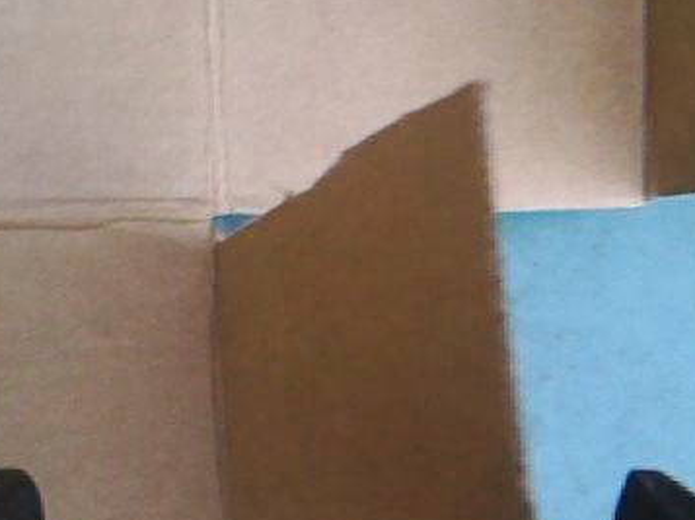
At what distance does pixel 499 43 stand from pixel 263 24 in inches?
2.14

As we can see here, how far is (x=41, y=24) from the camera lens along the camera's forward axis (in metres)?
0.179

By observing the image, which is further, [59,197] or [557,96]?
[557,96]

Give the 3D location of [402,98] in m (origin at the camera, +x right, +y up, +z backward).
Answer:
(0.012, 0.035, -0.207)

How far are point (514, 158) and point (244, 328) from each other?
7.7 cm

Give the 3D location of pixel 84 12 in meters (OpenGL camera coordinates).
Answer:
(-0.050, 0.047, -0.182)

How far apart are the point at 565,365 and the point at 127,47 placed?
11.9cm

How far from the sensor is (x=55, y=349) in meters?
0.179

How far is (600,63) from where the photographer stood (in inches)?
8.91

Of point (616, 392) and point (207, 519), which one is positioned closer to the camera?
point (207, 519)

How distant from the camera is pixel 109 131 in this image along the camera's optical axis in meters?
0.183

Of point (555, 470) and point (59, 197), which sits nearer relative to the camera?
point (59, 197)

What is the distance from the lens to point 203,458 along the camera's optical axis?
7.49 inches

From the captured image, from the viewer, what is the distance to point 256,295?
0.566 feet

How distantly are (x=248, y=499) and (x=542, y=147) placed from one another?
0.335ft

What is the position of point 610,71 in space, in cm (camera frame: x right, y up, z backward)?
(6.1, 4.4, -22.7)

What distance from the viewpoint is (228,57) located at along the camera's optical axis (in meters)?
0.193

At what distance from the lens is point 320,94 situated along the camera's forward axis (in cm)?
20.0

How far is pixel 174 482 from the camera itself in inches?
7.39

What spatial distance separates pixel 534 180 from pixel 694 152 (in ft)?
0.120

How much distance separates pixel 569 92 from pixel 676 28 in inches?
1.14
